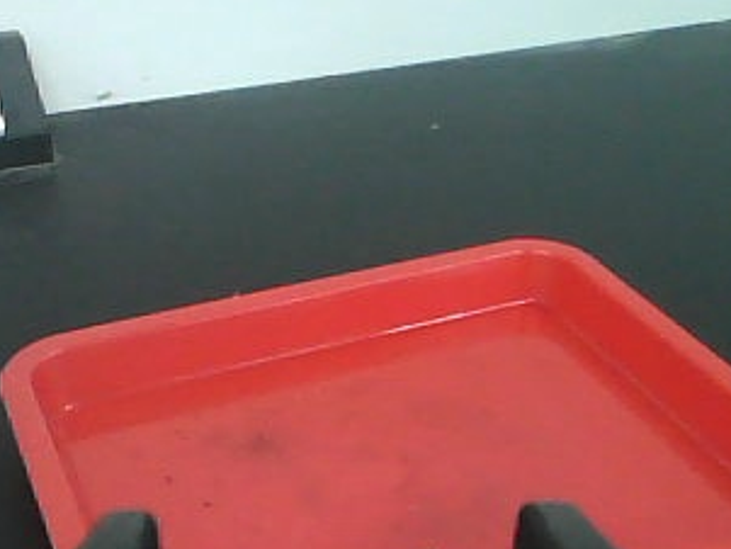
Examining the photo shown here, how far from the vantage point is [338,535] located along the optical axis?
20.49 inches

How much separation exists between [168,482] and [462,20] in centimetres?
61.0

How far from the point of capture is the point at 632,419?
605mm

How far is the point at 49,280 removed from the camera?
70.9 centimetres

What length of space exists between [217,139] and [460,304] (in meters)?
0.29

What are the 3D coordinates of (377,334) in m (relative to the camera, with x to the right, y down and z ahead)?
(0.007, 0.033, 0.661)

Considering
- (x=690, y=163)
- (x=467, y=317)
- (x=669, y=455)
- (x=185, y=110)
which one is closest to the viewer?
(x=669, y=455)

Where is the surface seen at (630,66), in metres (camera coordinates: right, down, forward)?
(0.229, -0.179, 1.045)

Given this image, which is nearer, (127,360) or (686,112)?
(127,360)

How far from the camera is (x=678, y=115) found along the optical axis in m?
0.96

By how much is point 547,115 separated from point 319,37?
19.9 centimetres

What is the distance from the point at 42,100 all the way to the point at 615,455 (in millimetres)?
491

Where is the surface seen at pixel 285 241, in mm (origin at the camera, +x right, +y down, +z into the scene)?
(-51, -21, 760)

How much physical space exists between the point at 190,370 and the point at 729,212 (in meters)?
0.40

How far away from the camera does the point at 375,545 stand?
517mm

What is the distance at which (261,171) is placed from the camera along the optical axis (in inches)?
33.44

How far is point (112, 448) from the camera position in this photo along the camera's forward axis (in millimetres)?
568

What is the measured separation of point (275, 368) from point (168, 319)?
6.2 cm

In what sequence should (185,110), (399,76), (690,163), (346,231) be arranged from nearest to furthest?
(346,231) < (690,163) < (185,110) < (399,76)

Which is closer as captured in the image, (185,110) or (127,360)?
(127,360)

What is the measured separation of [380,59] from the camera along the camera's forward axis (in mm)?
1025

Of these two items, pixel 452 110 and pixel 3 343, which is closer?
pixel 3 343

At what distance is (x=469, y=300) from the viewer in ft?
2.24
